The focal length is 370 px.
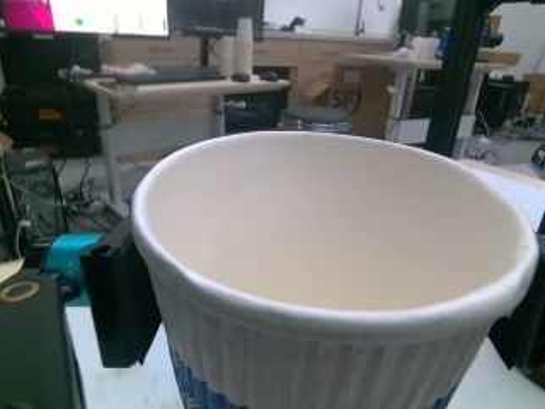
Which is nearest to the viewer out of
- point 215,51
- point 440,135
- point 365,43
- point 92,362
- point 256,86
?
point 92,362

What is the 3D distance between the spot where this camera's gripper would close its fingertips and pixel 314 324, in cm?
6.6

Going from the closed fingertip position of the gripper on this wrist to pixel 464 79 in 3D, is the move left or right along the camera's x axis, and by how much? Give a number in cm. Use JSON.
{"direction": "right", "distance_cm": 65.7}

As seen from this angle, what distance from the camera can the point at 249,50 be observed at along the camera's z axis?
63.76 inches

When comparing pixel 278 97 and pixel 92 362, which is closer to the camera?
pixel 92 362

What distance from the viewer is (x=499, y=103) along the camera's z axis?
3.601 metres

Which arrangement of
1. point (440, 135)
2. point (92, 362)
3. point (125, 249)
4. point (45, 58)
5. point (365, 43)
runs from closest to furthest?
point (125, 249)
point (92, 362)
point (440, 135)
point (45, 58)
point (365, 43)

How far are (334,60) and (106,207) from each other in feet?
6.665

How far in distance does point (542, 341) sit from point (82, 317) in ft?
0.936

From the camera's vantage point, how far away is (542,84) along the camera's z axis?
3.599 metres

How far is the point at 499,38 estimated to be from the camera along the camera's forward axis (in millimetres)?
3424

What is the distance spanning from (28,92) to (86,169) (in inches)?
24.82

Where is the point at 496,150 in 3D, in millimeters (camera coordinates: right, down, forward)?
(1883, -451, 3063)

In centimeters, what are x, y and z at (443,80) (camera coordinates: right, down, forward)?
(61.4, -44.3, 131.1)

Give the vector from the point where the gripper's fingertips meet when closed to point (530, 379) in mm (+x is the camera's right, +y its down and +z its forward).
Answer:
(156, 106, 122)

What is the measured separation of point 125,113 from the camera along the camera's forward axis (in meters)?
1.922

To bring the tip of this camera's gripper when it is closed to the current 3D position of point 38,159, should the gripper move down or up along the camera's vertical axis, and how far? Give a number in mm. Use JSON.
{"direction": "up", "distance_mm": 188}

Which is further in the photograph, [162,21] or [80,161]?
[80,161]

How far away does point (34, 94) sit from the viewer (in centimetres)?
235.9

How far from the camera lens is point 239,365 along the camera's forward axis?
0.187 ft

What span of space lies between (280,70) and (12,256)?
2.072m

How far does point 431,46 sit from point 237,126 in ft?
4.506

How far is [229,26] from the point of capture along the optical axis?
1774 mm

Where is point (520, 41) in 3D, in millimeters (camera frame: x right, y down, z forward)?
(2470, -1621, 3615)

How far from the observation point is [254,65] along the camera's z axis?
2597 mm

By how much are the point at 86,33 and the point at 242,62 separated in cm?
62.7

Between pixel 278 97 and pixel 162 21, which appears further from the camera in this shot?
pixel 278 97
